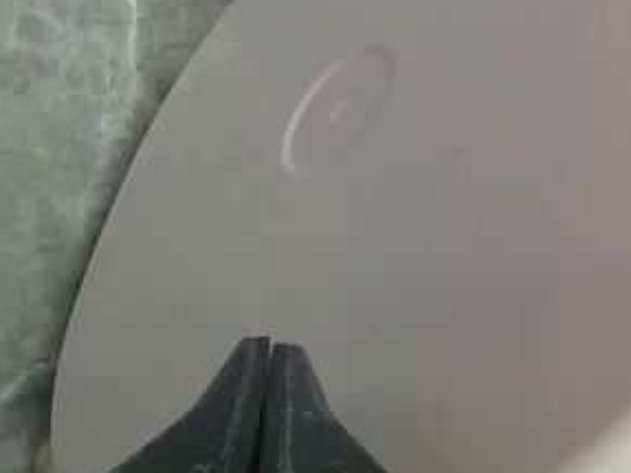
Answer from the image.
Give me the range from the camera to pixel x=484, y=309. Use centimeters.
14.8 cm.
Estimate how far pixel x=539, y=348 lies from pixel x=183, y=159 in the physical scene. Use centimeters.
17.3 cm.
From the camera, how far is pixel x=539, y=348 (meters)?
0.135 m.
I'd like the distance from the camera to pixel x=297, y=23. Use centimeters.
26.4 cm.
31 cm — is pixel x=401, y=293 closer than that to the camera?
Yep.
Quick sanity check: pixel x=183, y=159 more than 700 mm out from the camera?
Nope.
